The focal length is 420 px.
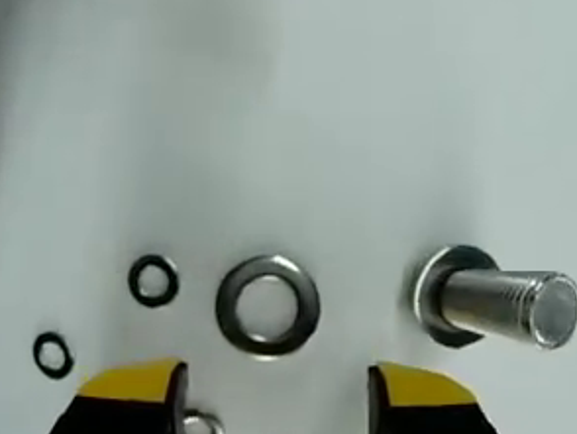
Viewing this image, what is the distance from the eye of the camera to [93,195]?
0.147m

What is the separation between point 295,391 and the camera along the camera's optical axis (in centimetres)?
14.3

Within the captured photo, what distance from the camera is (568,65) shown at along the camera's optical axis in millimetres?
162

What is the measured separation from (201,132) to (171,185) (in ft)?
0.074

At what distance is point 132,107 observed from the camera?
0.151 m

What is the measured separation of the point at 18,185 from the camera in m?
0.146

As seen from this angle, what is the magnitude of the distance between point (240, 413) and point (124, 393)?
0.068m

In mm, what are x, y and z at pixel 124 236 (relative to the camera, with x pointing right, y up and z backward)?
(-60, -8, -146)

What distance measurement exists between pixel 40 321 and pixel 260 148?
11.1 centimetres

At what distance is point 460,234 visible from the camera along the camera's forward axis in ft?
0.496

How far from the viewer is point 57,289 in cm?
14.3

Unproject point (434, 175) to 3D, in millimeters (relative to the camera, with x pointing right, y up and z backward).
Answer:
(56, 15, -153)

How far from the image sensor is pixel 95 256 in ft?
0.475

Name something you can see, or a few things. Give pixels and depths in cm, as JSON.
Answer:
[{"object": "large bolt", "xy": [501, 301], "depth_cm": 9.6}, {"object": "large washer", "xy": [265, 305], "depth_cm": 14.6}]

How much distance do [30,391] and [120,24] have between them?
16.1cm
